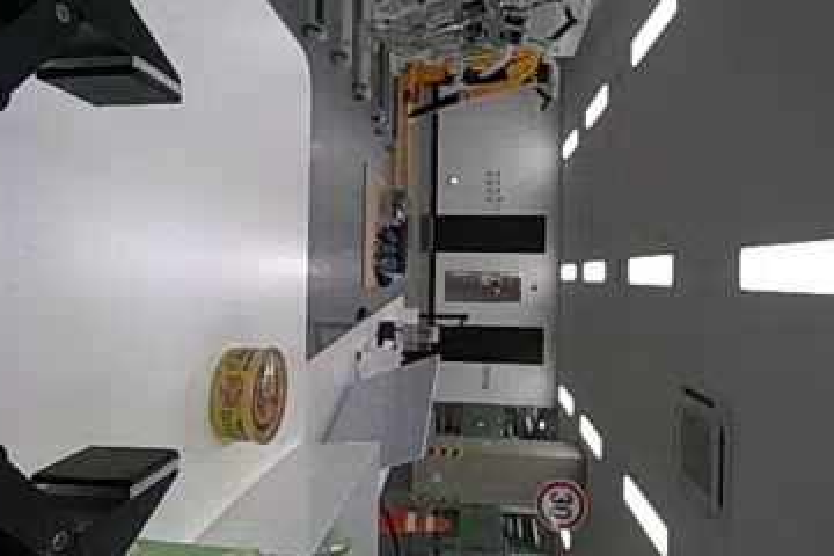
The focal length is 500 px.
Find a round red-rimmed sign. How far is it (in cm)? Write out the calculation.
Position in the image: (561, 499)
Edges: (536, 505), (587, 505)
Size in the image = 587 − 536 = 51 px
Actual size ≈ 44.9 cm
Depth = focal length × actual size ÷ size in the image = 500 × 44.9 ÷ 51 = 440.2 cm
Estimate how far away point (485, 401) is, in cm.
1071.8
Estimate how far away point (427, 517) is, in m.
4.394
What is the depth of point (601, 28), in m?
7.705
